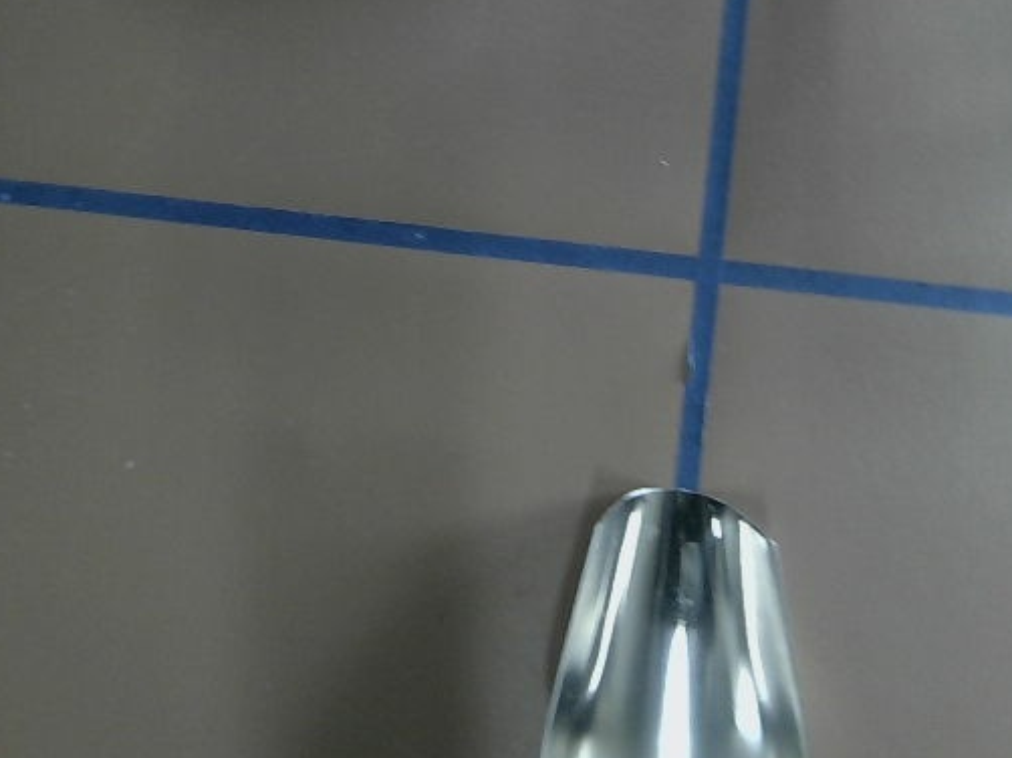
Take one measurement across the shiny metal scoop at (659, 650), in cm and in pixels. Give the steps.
Physical size ≈ 8.6 cm
Edges: (563, 650), (789, 650)
Size in the image = 789 - 563 = 226 px
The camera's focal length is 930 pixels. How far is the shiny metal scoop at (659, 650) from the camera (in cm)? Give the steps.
Depth = focal length * physical size / size in the image = 930 * 8.6 / 226 = 35.4 cm
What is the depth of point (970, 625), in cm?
37.2
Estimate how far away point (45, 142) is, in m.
0.38
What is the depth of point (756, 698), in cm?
34.9
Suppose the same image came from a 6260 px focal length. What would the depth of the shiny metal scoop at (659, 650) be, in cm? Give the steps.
Depth = focal length * physical size / size in the image = 6260 * 8.6 / 226 = 238.2 cm
